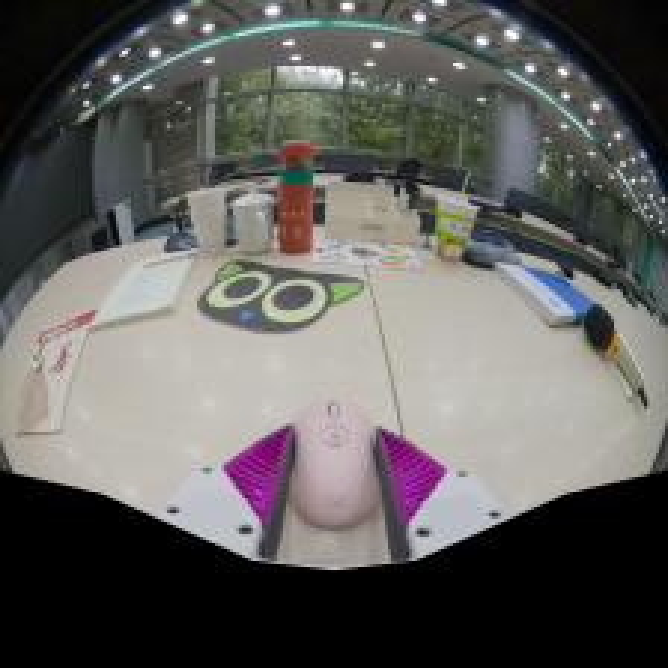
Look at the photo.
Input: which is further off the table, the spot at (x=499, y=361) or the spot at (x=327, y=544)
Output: The one that's higher is the spot at (x=327, y=544).
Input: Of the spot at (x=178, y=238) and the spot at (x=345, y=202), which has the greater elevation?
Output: The one that's higher is the spot at (x=345, y=202).
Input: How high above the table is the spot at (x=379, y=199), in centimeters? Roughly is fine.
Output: Measured up from the table, the spot at (x=379, y=199) is at 9 cm.
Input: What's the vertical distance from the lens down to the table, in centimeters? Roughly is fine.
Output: The camera is 19 cm above the table.
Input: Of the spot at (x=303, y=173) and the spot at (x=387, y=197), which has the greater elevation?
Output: Of the spot at (x=303, y=173) and the spot at (x=387, y=197), the spot at (x=303, y=173) is higher.
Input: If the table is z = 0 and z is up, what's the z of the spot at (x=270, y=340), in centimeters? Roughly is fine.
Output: Measured up from the table, the spot at (x=270, y=340) is at 0 cm.
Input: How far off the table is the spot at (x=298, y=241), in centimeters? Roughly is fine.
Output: Measured up from the table, the spot at (x=298, y=241) is at 3 cm.
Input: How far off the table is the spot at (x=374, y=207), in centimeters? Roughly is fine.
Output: The spot at (x=374, y=207) is 7 cm above the table.
